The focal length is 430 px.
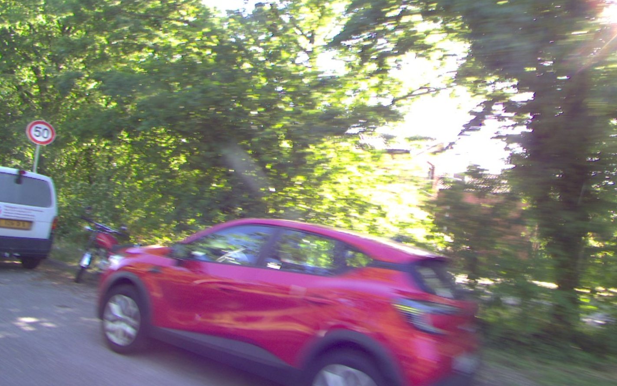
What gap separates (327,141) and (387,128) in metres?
1.17

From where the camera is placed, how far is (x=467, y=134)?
5767 millimetres

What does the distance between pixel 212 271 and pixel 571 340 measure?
5810 millimetres

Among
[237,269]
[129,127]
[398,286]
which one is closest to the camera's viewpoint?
[398,286]

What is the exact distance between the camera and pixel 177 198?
921 cm

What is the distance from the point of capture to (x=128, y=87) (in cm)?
847

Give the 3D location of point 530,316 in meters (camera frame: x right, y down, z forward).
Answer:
(3.39, 1.80, 6.21)

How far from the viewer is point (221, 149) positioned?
8.38 metres

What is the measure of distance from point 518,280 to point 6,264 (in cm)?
944

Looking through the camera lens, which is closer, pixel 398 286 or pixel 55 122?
pixel 398 286

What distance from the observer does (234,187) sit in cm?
839

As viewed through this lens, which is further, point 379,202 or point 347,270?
point 379,202

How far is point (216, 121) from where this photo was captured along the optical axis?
8.25 m

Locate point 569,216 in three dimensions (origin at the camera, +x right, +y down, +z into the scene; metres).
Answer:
(4.05, 0.34, 6.36)

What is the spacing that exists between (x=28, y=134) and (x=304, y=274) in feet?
35.4

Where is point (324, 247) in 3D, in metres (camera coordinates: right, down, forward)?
(0.14, 0.45, 3.68)

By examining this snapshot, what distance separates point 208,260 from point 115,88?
5.37m

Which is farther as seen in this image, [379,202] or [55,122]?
[55,122]

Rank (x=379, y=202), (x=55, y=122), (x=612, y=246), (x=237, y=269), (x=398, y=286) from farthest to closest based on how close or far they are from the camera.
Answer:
1. (x=55, y=122)
2. (x=379, y=202)
3. (x=612, y=246)
4. (x=237, y=269)
5. (x=398, y=286)

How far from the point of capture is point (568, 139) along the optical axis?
5.85m

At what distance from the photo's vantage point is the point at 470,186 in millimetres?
6993

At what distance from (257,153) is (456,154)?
3697 mm

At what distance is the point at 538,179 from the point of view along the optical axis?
6872mm
